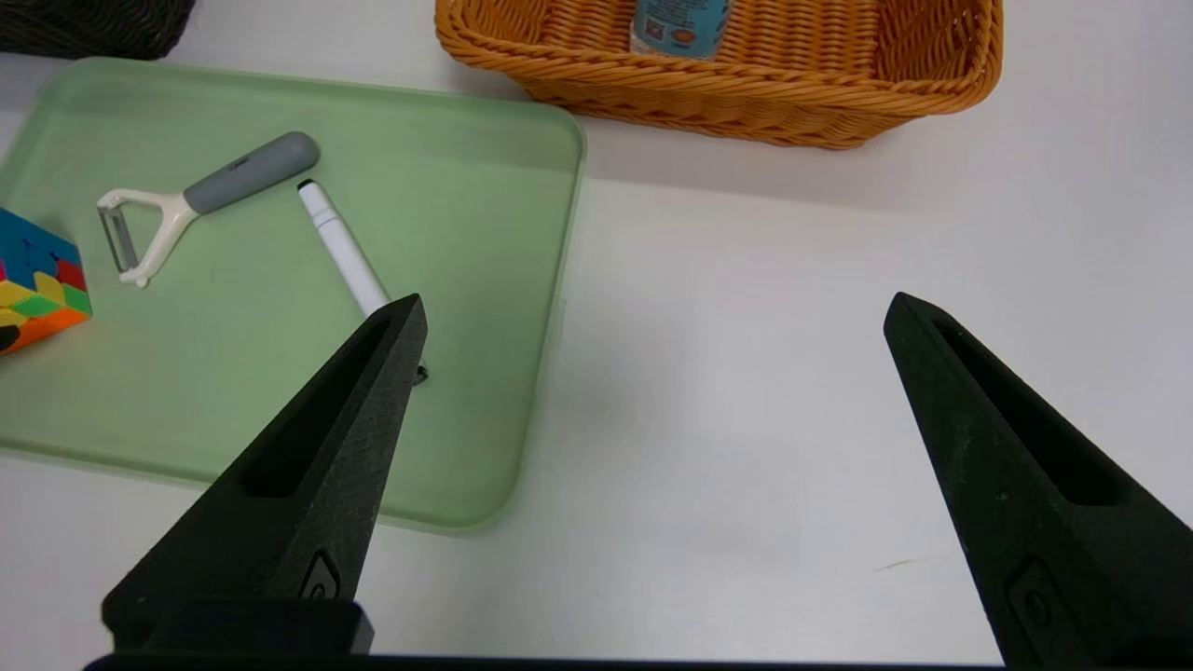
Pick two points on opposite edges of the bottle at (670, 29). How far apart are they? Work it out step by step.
Actual size ~ 5.6 cm
Edges: (631, 29), (723, 29)
Size in the image = 723 - 631 = 92 px
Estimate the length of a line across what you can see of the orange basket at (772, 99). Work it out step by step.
Actual size ~ 24.8 cm
Edges: (507, 74), (998, 74)
Size in the image = 998 - 507 = 491 px
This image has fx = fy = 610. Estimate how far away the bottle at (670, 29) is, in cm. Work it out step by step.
Depth = focal length * actual size / size in the image = 610 * 5.6 / 92 = 37.1 cm
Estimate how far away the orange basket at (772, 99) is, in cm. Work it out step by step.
Depth = focal length * actual size / size in the image = 610 * 24.8 / 491 = 30.8 cm
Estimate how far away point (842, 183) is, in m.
0.381
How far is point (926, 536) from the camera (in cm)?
31.3
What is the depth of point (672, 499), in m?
0.324
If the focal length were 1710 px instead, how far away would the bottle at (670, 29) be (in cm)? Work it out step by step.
Depth = focal length * actual size / size in the image = 1710 * 5.6 / 92 = 104.1 cm
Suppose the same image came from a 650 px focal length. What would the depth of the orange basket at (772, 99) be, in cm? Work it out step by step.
Depth = focal length * actual size / size in the image = 650 * 24.8 / 491 = 32.8 cm
